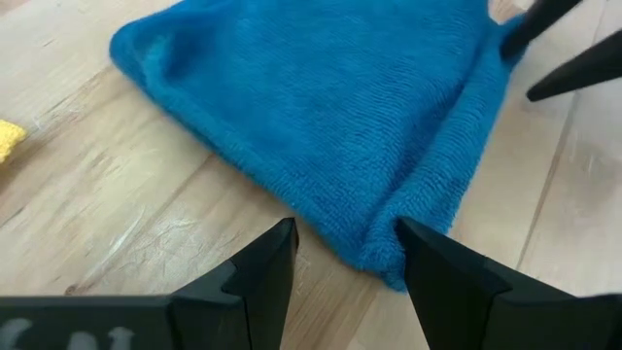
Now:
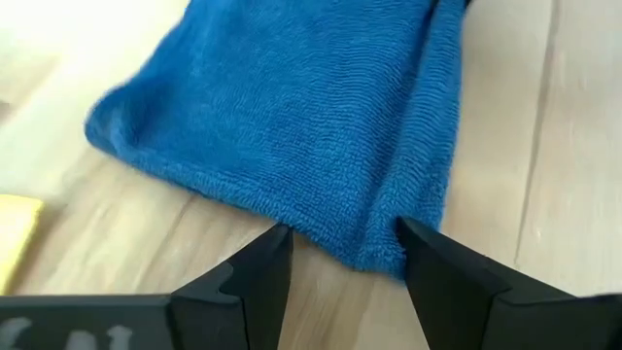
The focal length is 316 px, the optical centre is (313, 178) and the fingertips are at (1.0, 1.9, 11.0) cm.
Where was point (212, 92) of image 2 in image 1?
[256, 51]
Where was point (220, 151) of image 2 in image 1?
[251, 114]
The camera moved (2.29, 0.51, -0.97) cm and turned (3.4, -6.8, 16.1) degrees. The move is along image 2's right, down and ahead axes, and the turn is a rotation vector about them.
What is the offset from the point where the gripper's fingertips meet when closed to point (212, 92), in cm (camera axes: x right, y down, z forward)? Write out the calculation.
Match in image 1: (256, 51)
Lens distortion: small
Without the rotation = (256, 51) rotated by (-3.4, 6.8, -16.1) degrees = (265, 89)
Disparity in x = 265 − 212 = 53 px
Pixels from centre = 265 − 313 = -48 px
Depth = (focal length × move right − pixels from centre × move ahead) ÷ disparity = (316 × 2.29 − (-48) × (-0.97)) ÷ 53 = (723.64 − 46.56) ÷ 53 = 677.08 ÷ 53 = 12.8 cm
Right of the camera = (x − centre x) × depth ÷ focal length = (212 − 313) × 12.8 ÷ 316 = -4.1 cm
Down from the camera = (y − centre y) × depth ÷ focal length = (92 − 178) × 12.8 ÷ 316 = -3.5 cm
From the fingertips = (right, down, depth) − fingertips = (-4.1, -3.5, 12.8) − (1.0, 1.9, 11.0) = (-5.1, -5.4, 1.8) cm
Would the fingertips close on that exact spot? no
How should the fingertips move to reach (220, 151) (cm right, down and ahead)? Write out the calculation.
Match in image 1: (251, 114)
Lens distortion: small
Without the rotation = (251, 114) rotated by (-3.4, 6.8, -16.1) degrees = (277, 148)
Disparity in x = 277 − 220 = 57 px
Pixels from centre = 277 − 313 = -36 px
Depth = (focal length × move right − pixels from centre × move ahead) ÷ disparity = (316 × 2.29 − (-36) × (-0.97)) ÷ 57 = (723.64 − 34.92) ÷ 57 = 688.72 ÷ 57 = 12.1 cm
Right of the camera = (x − centre x) × depth ÷ focal length = (220 − 313) × 12.1 ÷ 316 = -3.6 cm
Down from the camera = (y − centre y) × depth ÷ focal length = (151 − 178) × 12.1 ÷ 316 = -1.0 cm
From the fingertips = (right, down, depth) − fingertips = (-3.6, -1.0, 12.1) − (1.0, 1.9, 11.0) = (-4.6, -2.9, 1.1) cm
Would the fingertips close on that exact spot? no
